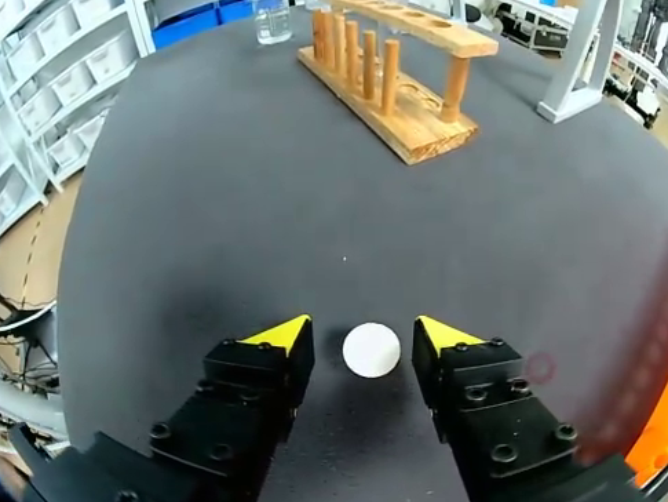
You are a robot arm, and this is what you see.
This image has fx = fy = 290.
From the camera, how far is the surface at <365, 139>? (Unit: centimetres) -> Looks like 20.7 cm.
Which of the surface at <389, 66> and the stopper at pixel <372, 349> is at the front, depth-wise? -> The stopper at pixel <372, 349>, I think.
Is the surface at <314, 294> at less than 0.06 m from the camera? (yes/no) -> No
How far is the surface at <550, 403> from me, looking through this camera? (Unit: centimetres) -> Maybe 9.8 cm.
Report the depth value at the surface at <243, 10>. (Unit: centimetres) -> Around 118.0 cm.
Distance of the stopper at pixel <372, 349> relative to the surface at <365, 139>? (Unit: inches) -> Just about 6.3 in.
